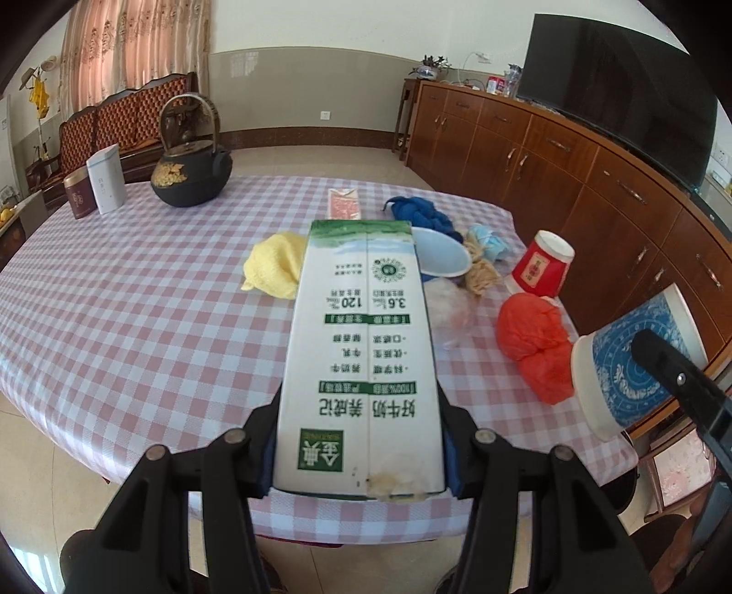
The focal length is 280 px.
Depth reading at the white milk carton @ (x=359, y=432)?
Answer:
That's 0.082 meters.
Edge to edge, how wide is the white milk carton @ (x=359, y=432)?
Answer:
Just about 0.052 meters.
